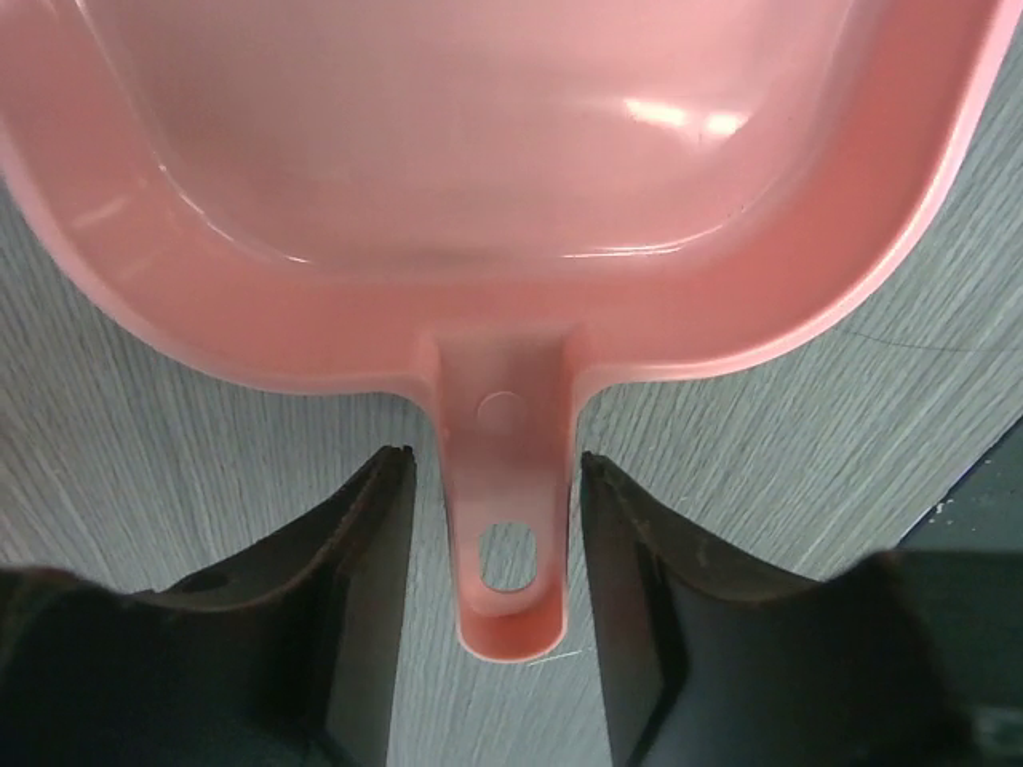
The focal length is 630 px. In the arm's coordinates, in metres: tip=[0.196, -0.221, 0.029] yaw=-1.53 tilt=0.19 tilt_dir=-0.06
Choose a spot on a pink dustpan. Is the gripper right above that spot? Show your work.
Pink dustpan: pixel (488, 211)
Going straight down, the gripper lands at: (498, 463)
Offset right in the image ≈ -0.003 m
Offset up in the image ≈ 0.058 m
Image right, in the arm's axes = (cos(yaw), sin(yaw)) = (cos(-1.53), sin(-1.53)) = (0.041, -0.999)
Image up, in the arm's axes = (-sin(yaw), cos(yaw)) = (0.999, 0.041)
Move = offset right * image right + offset up * image up = -0.003 * (0.041, -0.999) + 0.058 * (0.999, 0.041) = (0.058, 0.005) m
New position = tip + move = (0.196, -0.221) + (0.058, 0.005) = (0.254, -0.216) m
Distance to move = sqrt(0.058^2 + 0.005^2) = 0.058 m
Lined up (within 0.02 m)? 0.058 >= 0.02, so no
